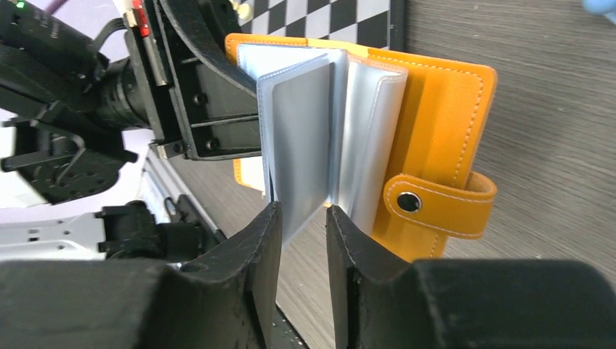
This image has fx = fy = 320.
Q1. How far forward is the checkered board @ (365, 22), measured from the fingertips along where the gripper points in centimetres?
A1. 22.9

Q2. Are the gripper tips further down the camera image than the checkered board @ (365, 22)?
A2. yes

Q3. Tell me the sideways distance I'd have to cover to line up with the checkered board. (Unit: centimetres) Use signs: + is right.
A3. 5.7

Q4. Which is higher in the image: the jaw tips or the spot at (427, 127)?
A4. the spot at (427, 127)

